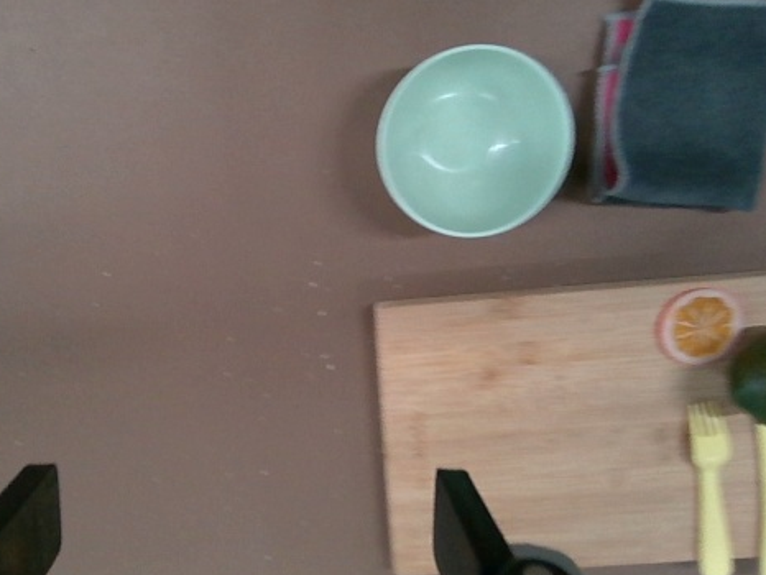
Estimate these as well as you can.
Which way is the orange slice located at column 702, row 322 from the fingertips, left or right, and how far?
right by 31.0 cm
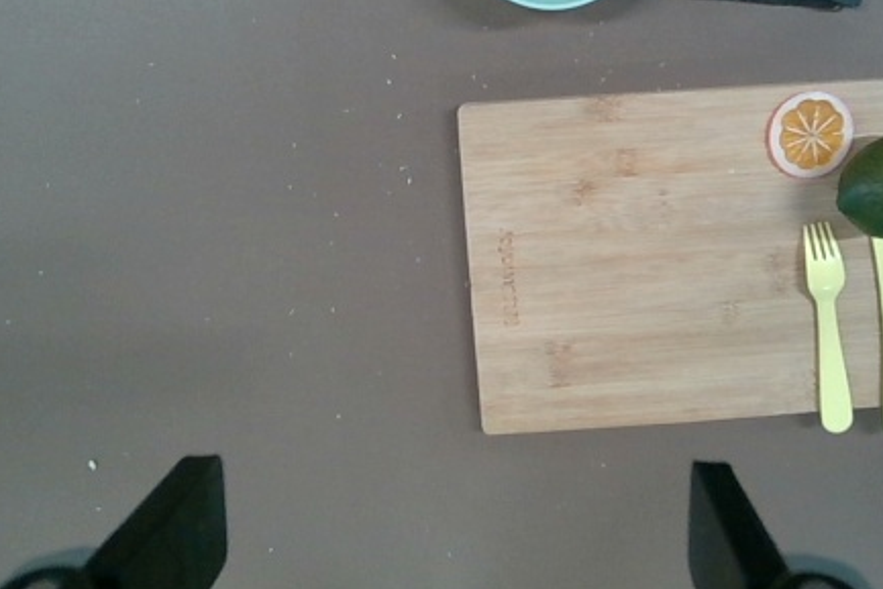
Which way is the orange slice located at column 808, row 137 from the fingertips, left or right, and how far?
right by 20.9 cm
